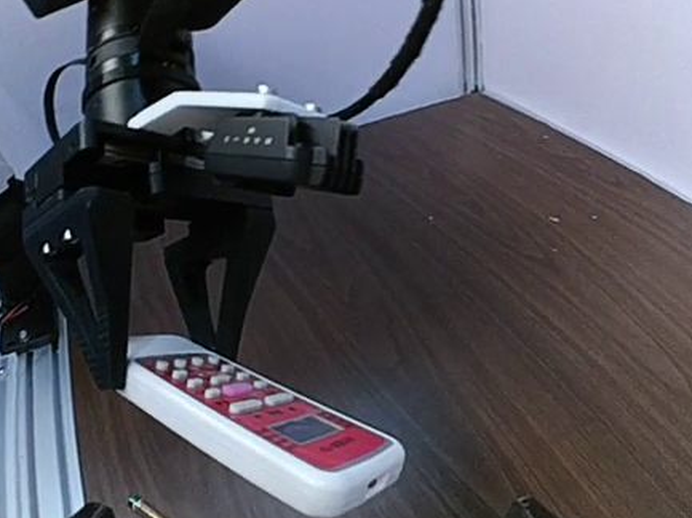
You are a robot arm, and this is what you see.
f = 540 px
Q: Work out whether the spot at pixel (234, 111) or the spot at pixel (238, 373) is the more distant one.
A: the spot at pixel (238, 373)
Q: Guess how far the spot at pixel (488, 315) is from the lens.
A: 47.2 cm
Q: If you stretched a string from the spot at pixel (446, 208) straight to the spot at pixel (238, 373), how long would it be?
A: 44.2 cm
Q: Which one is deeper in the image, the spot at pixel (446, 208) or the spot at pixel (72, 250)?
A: the spot at pixel (446, 208)
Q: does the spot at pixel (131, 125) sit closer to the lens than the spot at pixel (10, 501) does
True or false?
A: true
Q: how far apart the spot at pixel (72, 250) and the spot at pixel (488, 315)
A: 36.4 cm
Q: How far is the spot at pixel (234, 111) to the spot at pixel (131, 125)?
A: 4.9 cm
